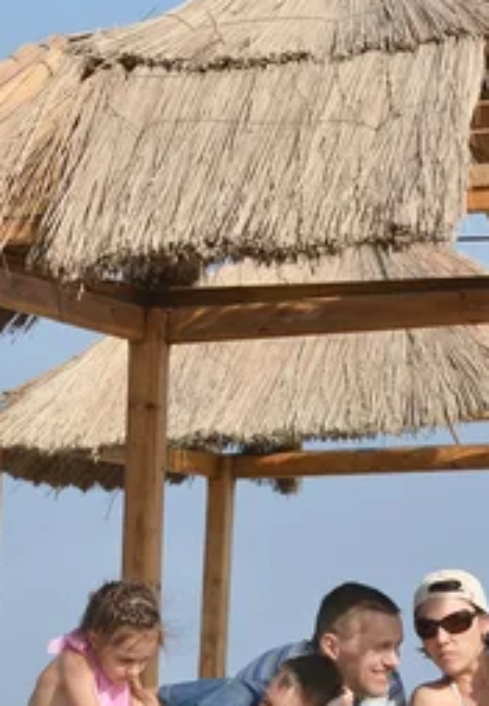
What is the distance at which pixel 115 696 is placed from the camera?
16030 mm

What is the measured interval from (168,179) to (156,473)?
11.5 feet

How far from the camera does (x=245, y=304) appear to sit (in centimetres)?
1702

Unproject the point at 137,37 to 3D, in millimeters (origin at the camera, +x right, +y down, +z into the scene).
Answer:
(-305, -898, 15173)

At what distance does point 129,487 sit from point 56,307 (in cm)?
136

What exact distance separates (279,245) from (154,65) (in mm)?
1590

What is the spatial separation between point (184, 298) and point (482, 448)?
8673 mm

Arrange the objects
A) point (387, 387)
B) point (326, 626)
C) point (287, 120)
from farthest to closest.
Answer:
point (387, 387), point (326, 626), point (287, 120)

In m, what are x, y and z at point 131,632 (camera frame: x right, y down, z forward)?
(-0.33, 0.81, 15.44)

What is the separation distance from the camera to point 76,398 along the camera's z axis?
84.3 ft

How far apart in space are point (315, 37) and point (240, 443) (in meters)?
10.3

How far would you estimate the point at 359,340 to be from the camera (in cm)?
2513

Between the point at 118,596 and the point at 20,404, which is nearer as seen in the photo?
the point at 118,596

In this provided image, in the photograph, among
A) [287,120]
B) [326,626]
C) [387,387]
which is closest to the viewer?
[287,120]

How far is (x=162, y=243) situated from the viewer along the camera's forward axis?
45.0 ft

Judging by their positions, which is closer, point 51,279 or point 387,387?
point 51,279

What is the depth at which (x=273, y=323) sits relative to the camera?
16.8m

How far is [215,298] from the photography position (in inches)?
676

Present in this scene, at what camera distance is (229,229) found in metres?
13.6

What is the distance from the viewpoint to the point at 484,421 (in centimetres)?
2332

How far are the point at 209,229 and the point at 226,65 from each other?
106cm

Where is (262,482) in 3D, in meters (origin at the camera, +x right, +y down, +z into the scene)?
(0.10, 0.70, 28.96)

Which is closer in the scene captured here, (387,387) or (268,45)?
(268,45)
